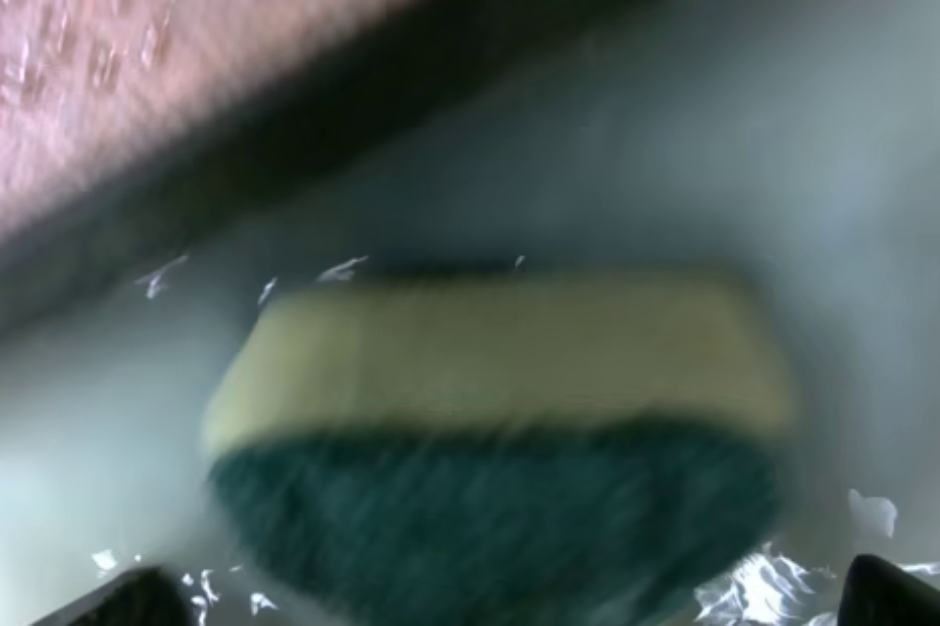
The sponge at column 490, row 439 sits 4.2 cm from the gripper's fingertips.
